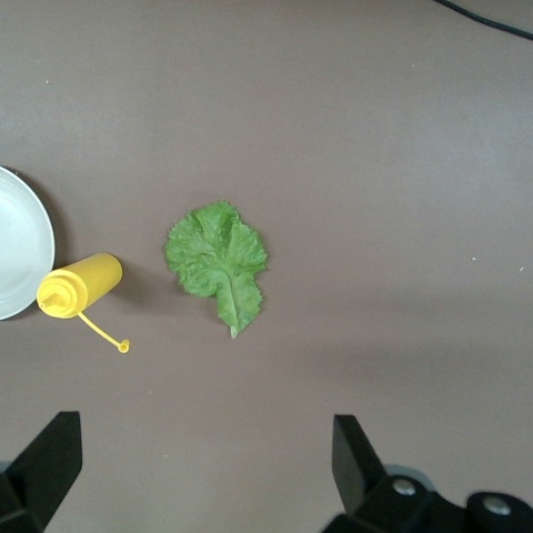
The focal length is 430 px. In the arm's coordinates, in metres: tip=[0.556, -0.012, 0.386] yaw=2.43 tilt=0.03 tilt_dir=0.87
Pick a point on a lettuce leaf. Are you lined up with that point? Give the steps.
Lettuce leaf: at (217, 261)
Where the gripper would land: (227, 273)
Offset right in the image: about -0.012 m
Offset up in the image: about 0.014 m
Image right, in the arm's axes = (cos(yaw), sin(yaw)) = (cos(2.43), sin(2.43)) = (-0.757, 0.653)
Image up, in the arm's axes = (-sin(yaw), cos(yaw)) = (-0.653, -0.757)
Move = offset right * image right + offset up * image up = -0.012 * (-0.757, 0.653) + 0.014 * (-0.653, -0.757) = (0.000, -0.018) m
New position = tip + move = (0.556, -0.012) + (0.000, -0.018) = (0.556, -0.030) m
Length of the move = sqrt(0.000^2 + (-0.018)^2) = 0.018 m
Lined up (within 0.02 m)? 0.018 < 0.02, so yes
